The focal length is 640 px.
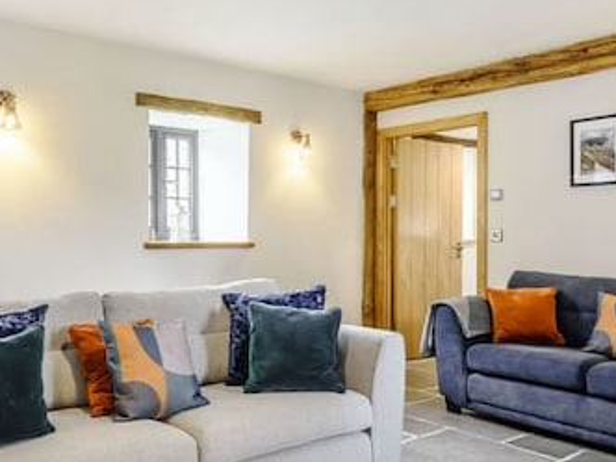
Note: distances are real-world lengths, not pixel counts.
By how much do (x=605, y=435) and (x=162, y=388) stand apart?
2.50 meters

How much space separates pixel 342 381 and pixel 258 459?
63 cm

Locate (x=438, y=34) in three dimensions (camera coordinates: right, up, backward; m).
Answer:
(0.84, 1.30, -4.38)

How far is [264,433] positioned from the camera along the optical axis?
2.43 m

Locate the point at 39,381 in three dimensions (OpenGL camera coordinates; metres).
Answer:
(-0.95, -0.53, -2.15)

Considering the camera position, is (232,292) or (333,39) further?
(333,39)

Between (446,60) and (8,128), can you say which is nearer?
(8,128)

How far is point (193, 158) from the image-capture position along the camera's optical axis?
221 inches

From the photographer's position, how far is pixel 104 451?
202 cm

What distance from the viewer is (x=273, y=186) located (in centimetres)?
533

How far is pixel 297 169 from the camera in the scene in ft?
18.0

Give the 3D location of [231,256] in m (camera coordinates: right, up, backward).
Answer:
(-0.62, -0.20, -5.01)

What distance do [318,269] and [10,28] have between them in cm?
314

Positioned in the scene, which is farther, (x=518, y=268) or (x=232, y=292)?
(x=518, y=268)

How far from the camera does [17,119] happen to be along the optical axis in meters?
3.78

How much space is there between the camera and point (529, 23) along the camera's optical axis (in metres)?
4.23

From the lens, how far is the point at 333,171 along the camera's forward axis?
5.77 metres

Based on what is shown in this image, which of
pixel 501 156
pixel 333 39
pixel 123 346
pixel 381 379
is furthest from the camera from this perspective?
pixel 501 156

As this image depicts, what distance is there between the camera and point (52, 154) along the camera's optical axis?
155 inches

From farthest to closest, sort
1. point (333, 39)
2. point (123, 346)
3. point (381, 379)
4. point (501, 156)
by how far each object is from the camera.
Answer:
point (501, 156) → point (333, 39) → point (381, 379) → point (123, 346)

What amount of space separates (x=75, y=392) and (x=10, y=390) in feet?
1.71

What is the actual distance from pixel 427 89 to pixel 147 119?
2.43 metres

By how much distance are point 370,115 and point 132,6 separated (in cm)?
290
